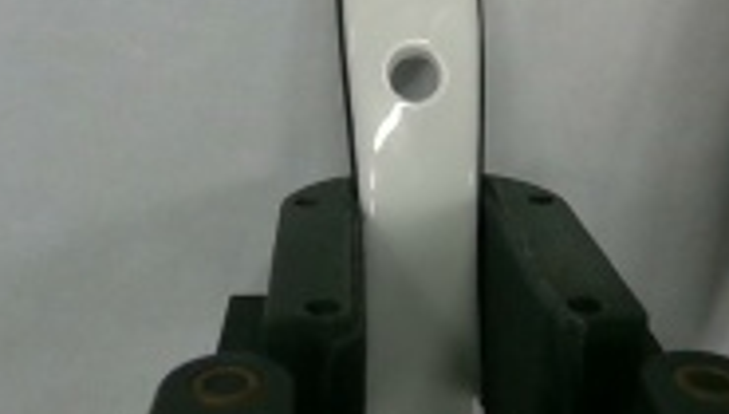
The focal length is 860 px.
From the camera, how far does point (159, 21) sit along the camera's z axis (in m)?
0.107

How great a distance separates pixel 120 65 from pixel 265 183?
24 millimetres

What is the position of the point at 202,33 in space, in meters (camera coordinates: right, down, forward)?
(-0.020, -0.022, 0.107)

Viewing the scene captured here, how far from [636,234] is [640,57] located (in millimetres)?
23

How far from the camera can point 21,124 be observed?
0.348 ft

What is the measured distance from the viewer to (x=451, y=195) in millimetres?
86

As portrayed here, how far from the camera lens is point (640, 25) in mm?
111

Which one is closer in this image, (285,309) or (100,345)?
(285,309)

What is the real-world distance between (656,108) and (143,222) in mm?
68

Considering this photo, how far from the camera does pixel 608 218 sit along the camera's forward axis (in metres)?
0.112

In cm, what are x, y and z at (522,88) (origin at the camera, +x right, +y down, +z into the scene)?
(2.0, -1.5, 11.0)

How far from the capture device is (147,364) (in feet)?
0.357

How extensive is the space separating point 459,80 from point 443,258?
0.058ft

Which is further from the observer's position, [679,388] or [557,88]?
[557,88]

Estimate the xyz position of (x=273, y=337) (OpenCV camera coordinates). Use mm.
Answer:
(-8, 11, 72)

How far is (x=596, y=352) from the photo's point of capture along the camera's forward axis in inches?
2.80

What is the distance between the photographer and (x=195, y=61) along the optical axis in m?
0.107

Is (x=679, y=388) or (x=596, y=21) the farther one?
(x=596, y=21)

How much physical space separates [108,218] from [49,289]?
1.2 cm

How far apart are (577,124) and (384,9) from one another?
0.117 feet

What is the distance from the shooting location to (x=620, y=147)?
0.366ft
